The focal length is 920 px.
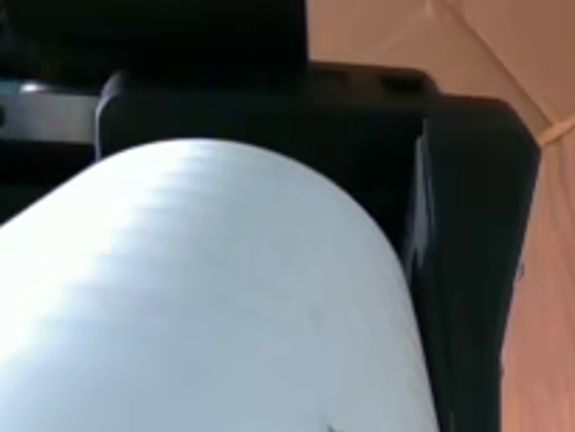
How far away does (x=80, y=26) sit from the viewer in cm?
15.8

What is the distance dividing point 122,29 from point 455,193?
0.197 feet

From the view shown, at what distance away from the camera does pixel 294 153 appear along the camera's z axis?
0.506 ft

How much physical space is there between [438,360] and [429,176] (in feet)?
0.105

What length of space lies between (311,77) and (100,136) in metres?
0.036

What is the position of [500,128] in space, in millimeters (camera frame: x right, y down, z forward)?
(36, -15, 151)

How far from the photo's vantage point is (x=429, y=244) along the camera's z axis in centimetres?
13.7

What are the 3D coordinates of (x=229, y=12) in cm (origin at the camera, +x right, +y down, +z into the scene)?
(-0.8, -3.2, 15.5)

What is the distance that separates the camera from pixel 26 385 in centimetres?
8.1

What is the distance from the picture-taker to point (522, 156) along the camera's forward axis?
5.84 inches

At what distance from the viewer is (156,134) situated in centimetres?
15.4

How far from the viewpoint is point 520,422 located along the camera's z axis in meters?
0.625

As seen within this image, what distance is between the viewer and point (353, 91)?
6.19 inches

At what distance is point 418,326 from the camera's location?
13.1cm

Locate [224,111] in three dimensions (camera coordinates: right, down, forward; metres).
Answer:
(-0.009, -0.016, 0.153)
